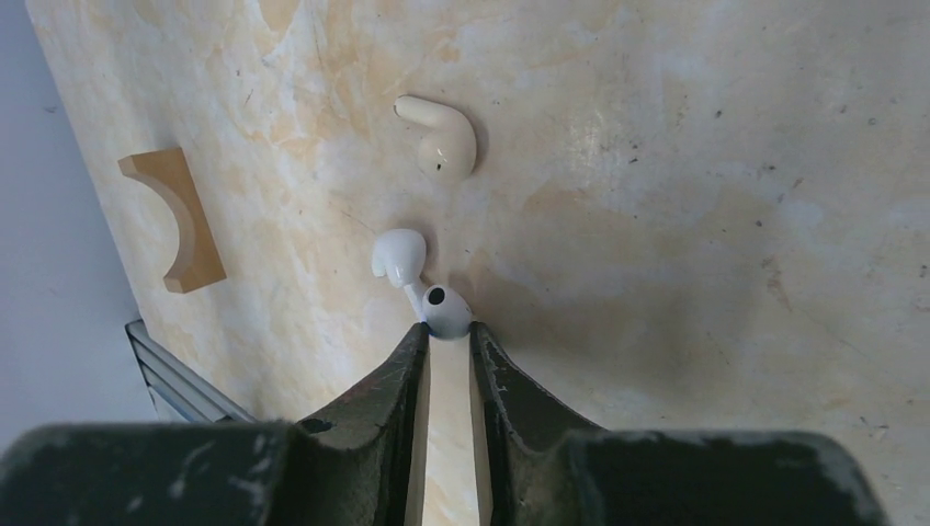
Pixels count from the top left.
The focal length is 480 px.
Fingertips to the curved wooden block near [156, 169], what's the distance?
19.8 centimeters

